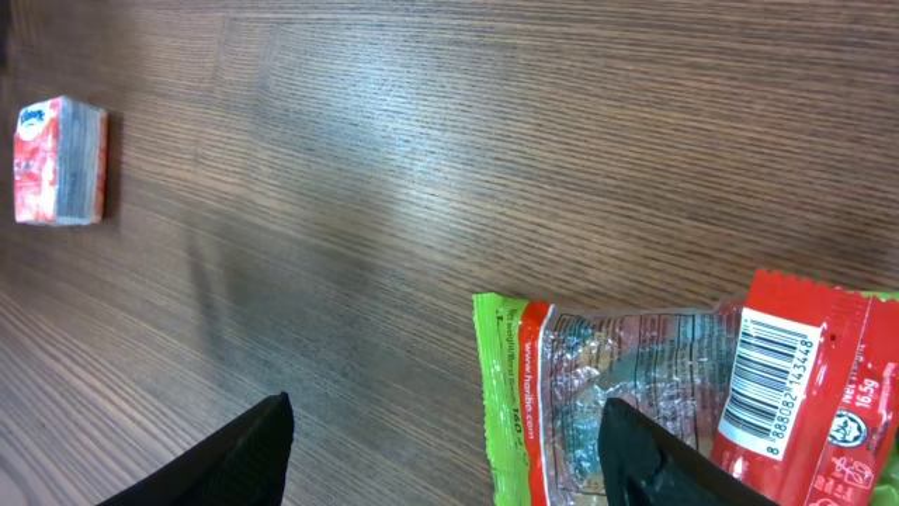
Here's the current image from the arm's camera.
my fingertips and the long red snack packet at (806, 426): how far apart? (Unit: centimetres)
8.4 cm
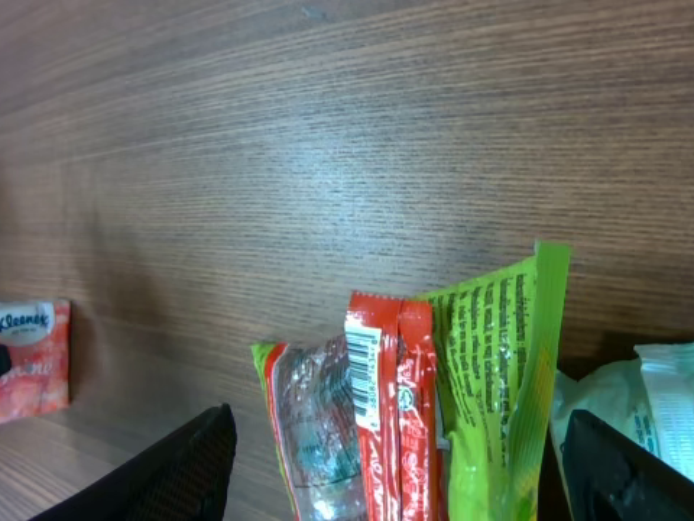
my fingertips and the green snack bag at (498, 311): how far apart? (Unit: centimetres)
4.7 cm
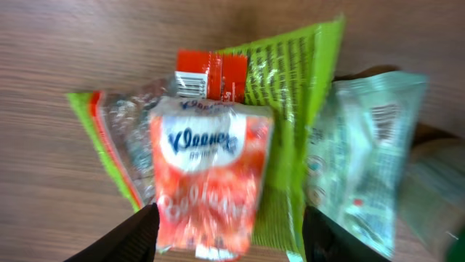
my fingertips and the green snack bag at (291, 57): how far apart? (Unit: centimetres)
7.2 cm
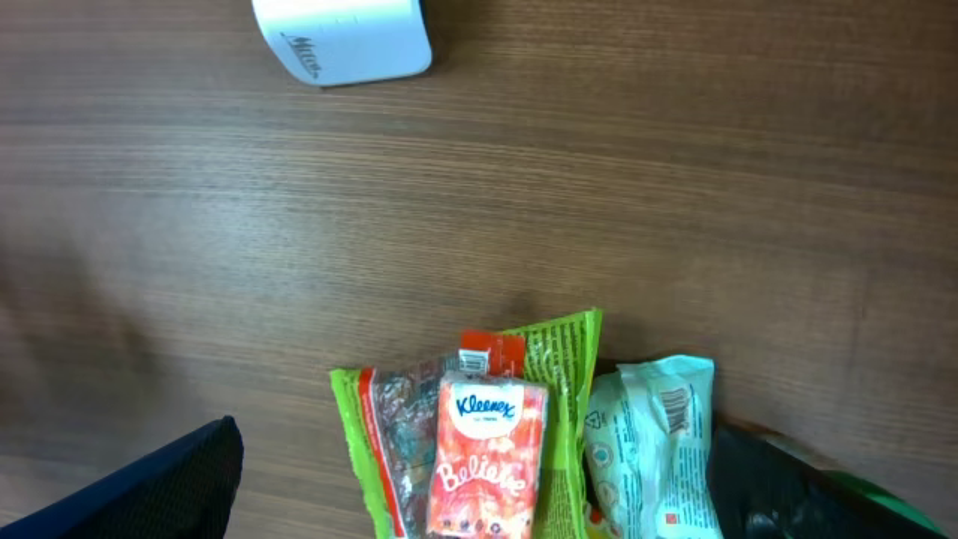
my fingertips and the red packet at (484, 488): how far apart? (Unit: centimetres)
14.2 cm
